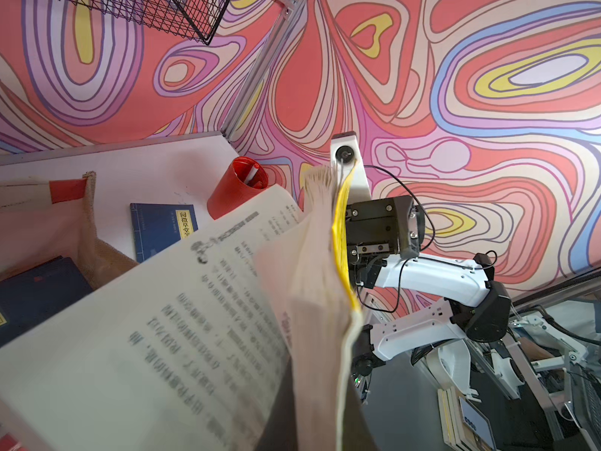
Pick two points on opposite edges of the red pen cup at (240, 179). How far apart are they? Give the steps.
Physical size: about 17.2 cm
Edges: (207, 202), (261, 166)
Apparent size = sqrt((261 - 207)^2 + (202 - 166)^2) = 65 px
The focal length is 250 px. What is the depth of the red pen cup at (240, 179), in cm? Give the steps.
Depth = focal length * physical size / apparent size = 250 * 17.2 / 65 = 66.2 cm
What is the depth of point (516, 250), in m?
0.68
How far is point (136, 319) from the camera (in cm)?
9.5
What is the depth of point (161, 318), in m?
0.10
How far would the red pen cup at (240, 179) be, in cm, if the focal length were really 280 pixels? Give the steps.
Depth = focal length * physical size / apparent size = 280 * 17.2 / 65 = 74.1 cm
